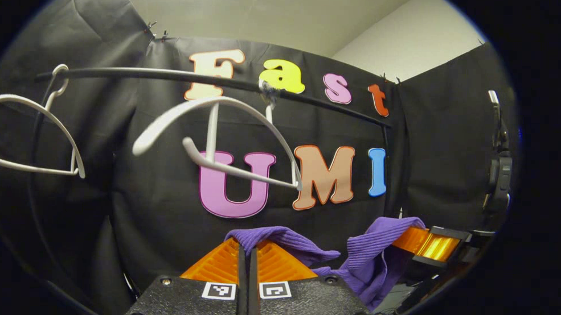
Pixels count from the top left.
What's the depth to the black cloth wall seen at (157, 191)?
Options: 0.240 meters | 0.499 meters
0.499 meters
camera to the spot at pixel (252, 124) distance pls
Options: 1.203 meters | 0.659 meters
0.659 meters
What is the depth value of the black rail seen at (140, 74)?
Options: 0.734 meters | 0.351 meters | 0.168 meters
0.168 meters
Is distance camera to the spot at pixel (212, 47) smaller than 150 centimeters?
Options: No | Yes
Yes
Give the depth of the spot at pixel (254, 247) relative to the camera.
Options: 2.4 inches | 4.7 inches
4.7 inches
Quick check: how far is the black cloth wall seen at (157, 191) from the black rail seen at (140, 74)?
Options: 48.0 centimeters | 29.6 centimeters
48.0 centimeters
